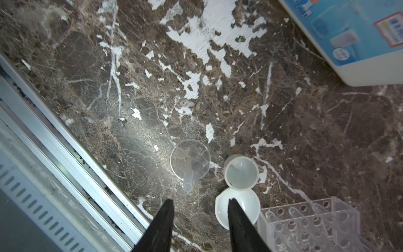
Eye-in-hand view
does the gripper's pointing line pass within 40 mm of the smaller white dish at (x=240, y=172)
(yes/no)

no

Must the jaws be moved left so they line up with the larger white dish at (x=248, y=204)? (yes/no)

no

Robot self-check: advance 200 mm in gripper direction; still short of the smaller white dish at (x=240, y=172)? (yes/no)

no

